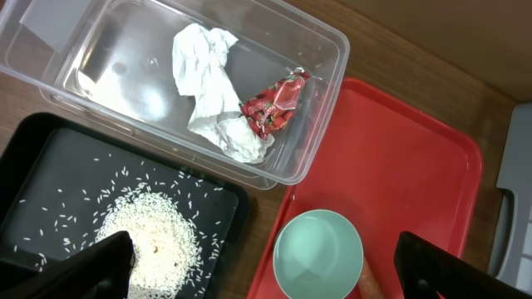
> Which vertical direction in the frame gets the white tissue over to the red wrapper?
Down.
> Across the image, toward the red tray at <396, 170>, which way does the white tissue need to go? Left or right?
Right.
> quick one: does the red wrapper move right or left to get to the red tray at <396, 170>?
Right.
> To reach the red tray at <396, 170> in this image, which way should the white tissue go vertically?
Down.
